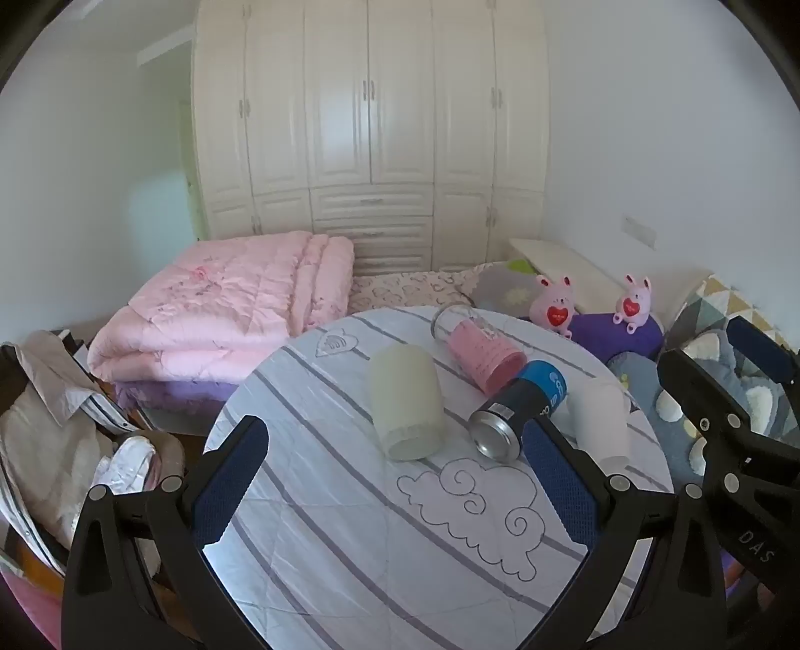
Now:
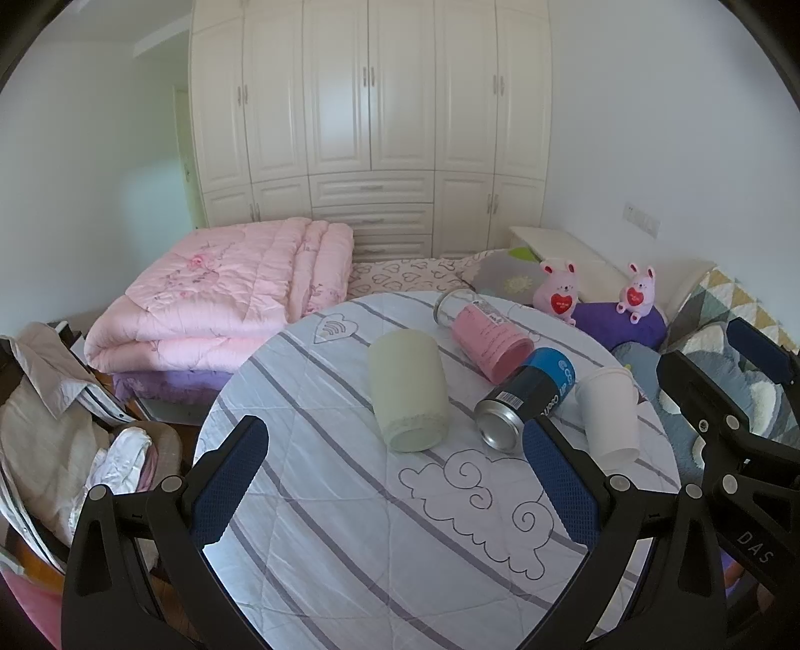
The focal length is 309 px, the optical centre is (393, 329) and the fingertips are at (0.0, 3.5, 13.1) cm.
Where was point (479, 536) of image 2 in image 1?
[473, 540]
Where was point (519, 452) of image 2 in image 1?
[512, 459]
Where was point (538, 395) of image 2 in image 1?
[529, 406]
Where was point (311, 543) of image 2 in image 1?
[314, 546]
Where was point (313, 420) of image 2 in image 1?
[316, 431]
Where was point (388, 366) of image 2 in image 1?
[387, 381]
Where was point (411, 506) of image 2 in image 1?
[408, 511]
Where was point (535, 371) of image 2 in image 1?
[527, 383]
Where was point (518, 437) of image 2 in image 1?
[510, 445]
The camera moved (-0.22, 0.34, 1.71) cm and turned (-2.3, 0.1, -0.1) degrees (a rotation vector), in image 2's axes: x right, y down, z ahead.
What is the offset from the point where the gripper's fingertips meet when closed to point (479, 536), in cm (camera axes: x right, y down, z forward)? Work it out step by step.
Same point in image 1: (473, 540)
Lens distortion: too large to triangulate
Depth ~ 20.2 cm
Right of the camera ~ 7.0 cm
Down from the camera ~ 16.8 cm
Offset = (right, down, depth) - fingertips = (7.0, 16.8, 20.2) - (0.0, 3.5, 13.1) = (7.0, 13.3, 7.1) cm
If I closed now, would that point be between the fingertips? no
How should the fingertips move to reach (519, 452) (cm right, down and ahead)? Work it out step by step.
Same point in image 1: (512, 459)
Lens distortion: noticeable, but triangulation still works here
Corrected for the turn = (512, 459) rotated by (2.3, -0.1, 0.1) degrees = (509, 445)
Parallax in x = 509 - 519 = -10 px
Pixels from centre = 509 - 393 = 116 px
Depth = (focal length * move right - pixels from centre * move ahead) / parallax = (309 * (-0.22) - 116 * 1.71) / (-10) = (-67.98 - 198.36) / (-10) = -266.34 / (-10) = 26.6 cm
Right of the camera ~ 12.3 cm
Down from the camera ~ 12.0 cm
Offset = (right, down, depth) - fingertips = (12.3, 12.0, 26.6) - (0.0, 3.5, 13.1) = (12.3, 8.5, 13.5) cm
If I closed now, would that point be between the fingertips? no
